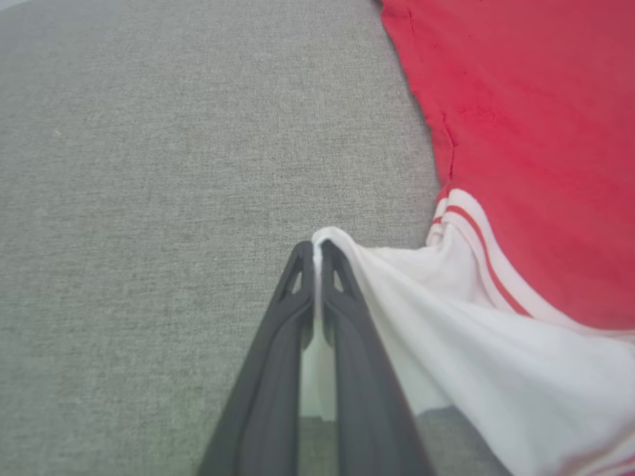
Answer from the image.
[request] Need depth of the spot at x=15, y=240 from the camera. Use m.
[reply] Roughly 0.144m.
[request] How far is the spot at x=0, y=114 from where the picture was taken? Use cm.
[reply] That's 19.0cm.
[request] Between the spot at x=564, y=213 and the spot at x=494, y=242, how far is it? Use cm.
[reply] Approximately 3.9cm.
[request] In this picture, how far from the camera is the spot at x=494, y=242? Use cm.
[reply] Somewhere near 13.4cm.
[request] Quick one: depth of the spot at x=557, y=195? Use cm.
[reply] Maybe 14.5cm.
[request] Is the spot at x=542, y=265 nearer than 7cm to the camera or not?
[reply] No
